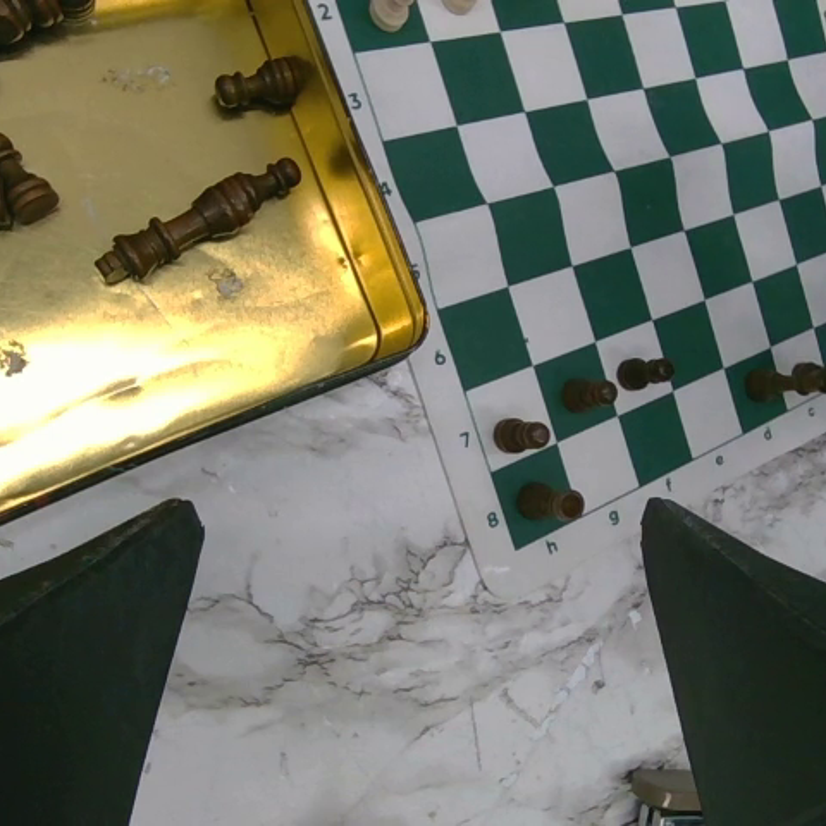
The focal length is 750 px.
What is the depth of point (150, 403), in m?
0.27
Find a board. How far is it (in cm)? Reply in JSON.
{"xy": [616, 141], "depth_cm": 36.2}
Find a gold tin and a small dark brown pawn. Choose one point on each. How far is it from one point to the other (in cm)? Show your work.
Gold tin: pixel (9, 377), depth ≈ 24.7 cm
Small dark brown pawn: pixel (546, 503), depth ≈ 31.7 cm
Offset in the image plane ≈ 19.4 cm
Depth offset = 31.7 - 24.7 = 7.0 cm
Total distance = sqrt(offset in the image plane^2 + depth offset^2) = sqrt(19.4^2 + 7.0^2) = 20.6 cm
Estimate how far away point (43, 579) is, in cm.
10.0
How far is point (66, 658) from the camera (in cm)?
9.7
